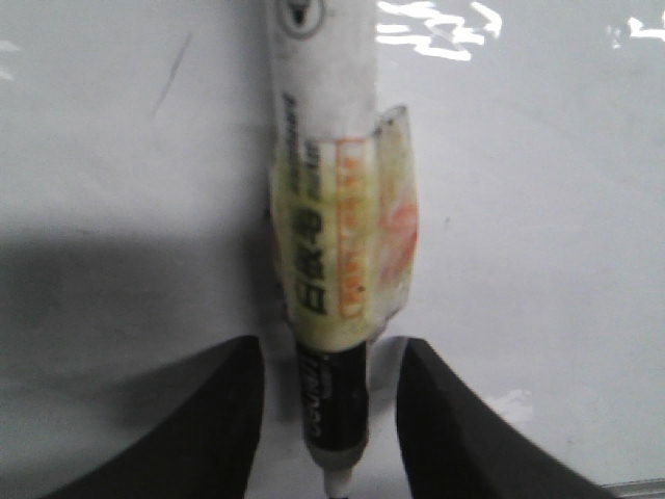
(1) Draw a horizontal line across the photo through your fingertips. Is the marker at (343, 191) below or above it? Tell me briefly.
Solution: The marker at (343, 191) appears above the fingertips in the photo.
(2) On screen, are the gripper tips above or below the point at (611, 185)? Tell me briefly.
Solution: The gripper tips appear below the point at (611, 185) in the picture.
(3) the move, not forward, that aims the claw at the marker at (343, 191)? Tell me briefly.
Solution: 0 centimeters to the right and 5 centimeters up, roughly.
